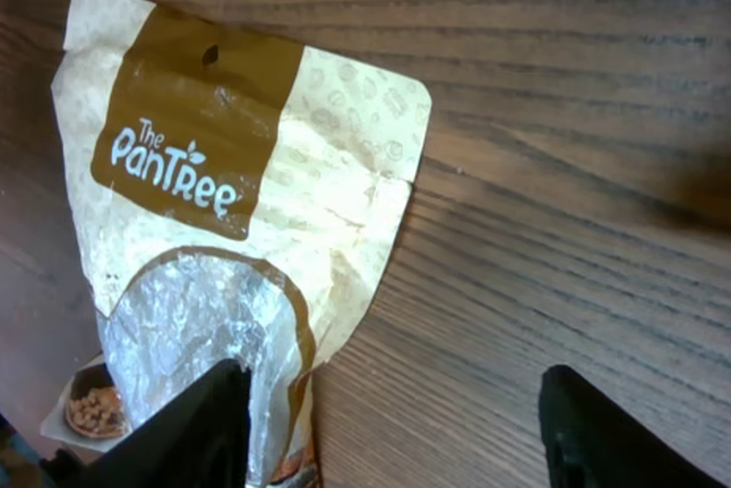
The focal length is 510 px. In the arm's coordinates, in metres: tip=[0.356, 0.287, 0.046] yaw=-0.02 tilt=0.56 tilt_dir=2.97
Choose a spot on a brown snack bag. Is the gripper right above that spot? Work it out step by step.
Brown snack bag: at (242, 138)
Where the gripper would land: (516, 274)
Error right in the image ≈ -0.086 m
Error up in the image ≈ 0.029 m
Image right, in the arm's axes = (cos(yaw), sin(yaw)) = (cos(-0.02), sin(-0.02)) = (1.000, -0.020)
Image up, in the arm's axes = (-sin(yaw), cos(yaw)) = (0.020, 1.000)
Move = error right × image right + error up × image up = -0.086 × (1.000, -0.020) + 0.029 × (0.020, 1.000) = (-0.085, 0.031) m
New position = tip + move = (0.356, 0.287) + (-0.085, 0.031) = (0.271, 0.318) m
Distance to move = √((-0.085)² + 0.031²) = 0.090 m
Lined up (within 0.02 m)? 0.090 ≥ 0.02, so no
